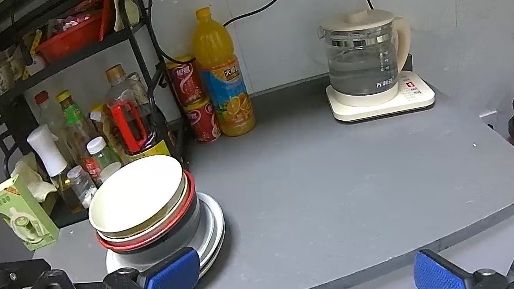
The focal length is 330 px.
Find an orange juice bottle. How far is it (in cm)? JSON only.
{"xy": [212, 49], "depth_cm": 59.9}
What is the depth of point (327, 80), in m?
0.79
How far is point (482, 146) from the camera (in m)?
0.54
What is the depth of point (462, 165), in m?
0.51
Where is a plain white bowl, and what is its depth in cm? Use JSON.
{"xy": [135, 194], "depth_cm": 42.9}
